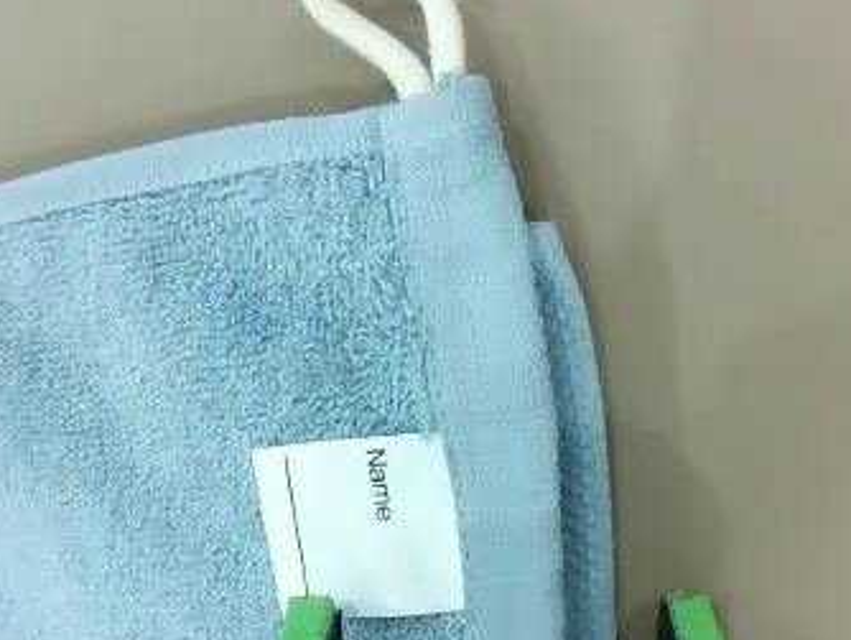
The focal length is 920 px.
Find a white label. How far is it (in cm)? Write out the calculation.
Location: (357, 513)
Opposite edges: (349, 439), (368, 616)
Size in pixels = sqrt((368 - 349)^2 + (616 - 439)^2) = 178 px
Physical size: about 3.2 cm
Distance from the camera = focal length * physical size / size in pixels = 920 * 3.2 / 178 = 16.5 cm
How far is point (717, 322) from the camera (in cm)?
14.0
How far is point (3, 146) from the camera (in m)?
0.163
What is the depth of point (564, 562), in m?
0.152
